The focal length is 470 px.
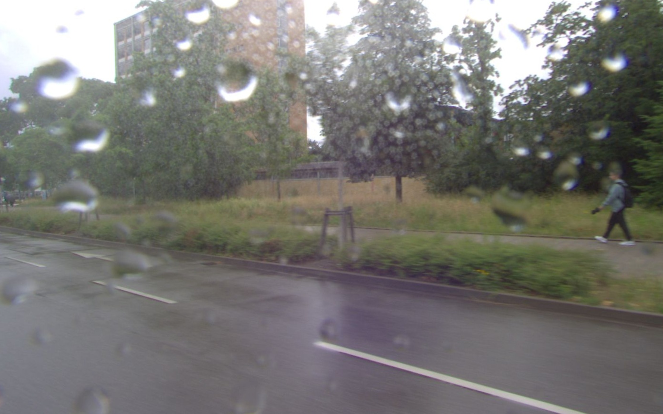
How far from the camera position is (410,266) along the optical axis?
8.01 meters

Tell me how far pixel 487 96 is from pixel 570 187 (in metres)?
6.48

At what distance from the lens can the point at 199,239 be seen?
40.9ft

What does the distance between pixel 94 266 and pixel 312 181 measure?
28440 millimetres

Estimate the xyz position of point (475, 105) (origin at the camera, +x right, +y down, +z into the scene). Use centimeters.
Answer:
(798, -541, 2546)

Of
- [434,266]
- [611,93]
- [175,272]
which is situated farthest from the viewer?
[611,93]

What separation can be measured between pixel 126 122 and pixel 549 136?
2672 centimetres

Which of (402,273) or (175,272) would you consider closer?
(402,273)

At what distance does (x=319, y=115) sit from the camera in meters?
9.77

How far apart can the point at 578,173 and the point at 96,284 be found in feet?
72.5

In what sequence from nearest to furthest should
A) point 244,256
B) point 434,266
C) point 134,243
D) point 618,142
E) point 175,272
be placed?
point 434,266
point 175,272
point 244,256
point 134,243
point 618,142

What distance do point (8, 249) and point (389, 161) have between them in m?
15.8

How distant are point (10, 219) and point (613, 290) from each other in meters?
28.6

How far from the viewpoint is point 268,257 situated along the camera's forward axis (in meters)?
10.8

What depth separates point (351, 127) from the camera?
33.7ft

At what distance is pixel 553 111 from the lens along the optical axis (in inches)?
902

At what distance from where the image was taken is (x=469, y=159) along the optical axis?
25.9 metres

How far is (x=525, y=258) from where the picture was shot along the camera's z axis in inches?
282

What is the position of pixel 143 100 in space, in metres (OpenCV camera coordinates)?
(-12.21, -6.68, 30.55)

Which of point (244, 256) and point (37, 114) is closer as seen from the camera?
point (244, 256)

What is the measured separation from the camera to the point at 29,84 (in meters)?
67.7

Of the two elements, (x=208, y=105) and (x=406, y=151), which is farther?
(x=208, y=105)

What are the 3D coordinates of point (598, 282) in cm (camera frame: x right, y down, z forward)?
(364, 99, 627)
